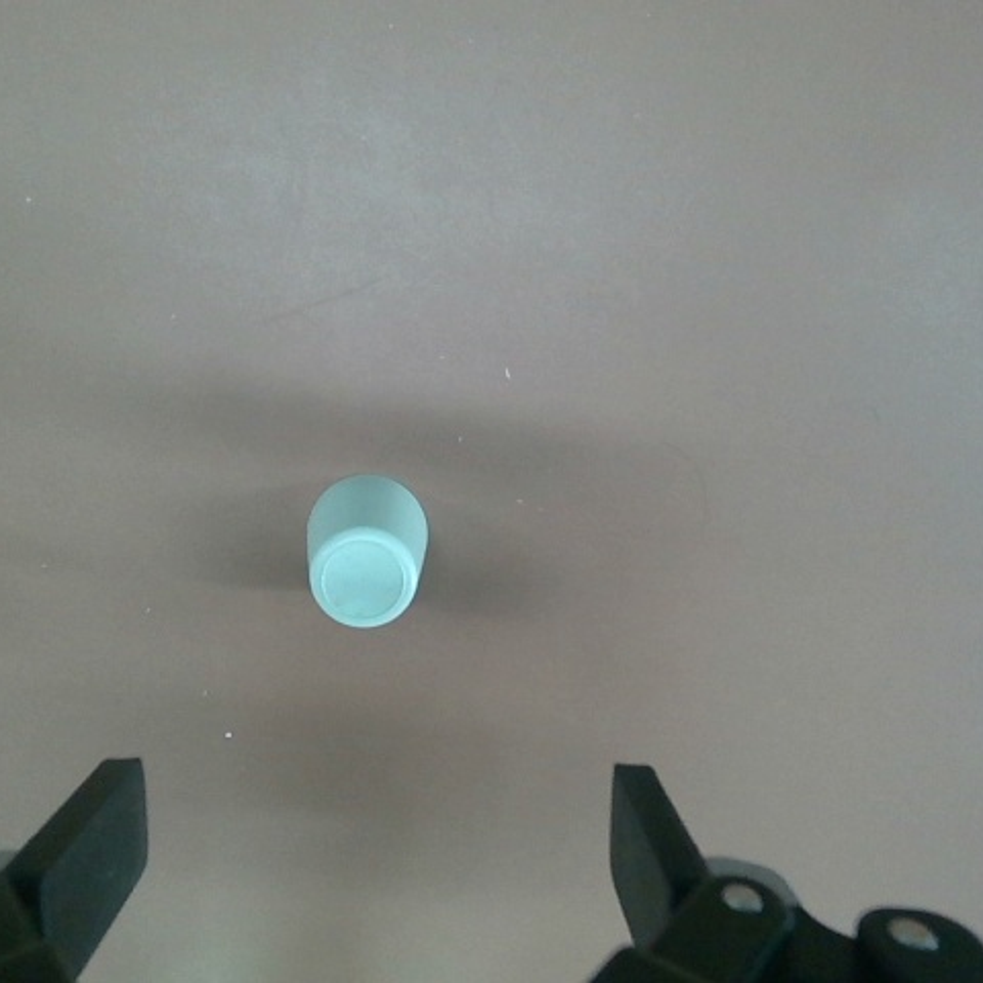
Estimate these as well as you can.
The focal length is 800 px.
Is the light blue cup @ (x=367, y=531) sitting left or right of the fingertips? Left.
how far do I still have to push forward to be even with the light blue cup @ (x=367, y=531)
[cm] 25.2 cm.
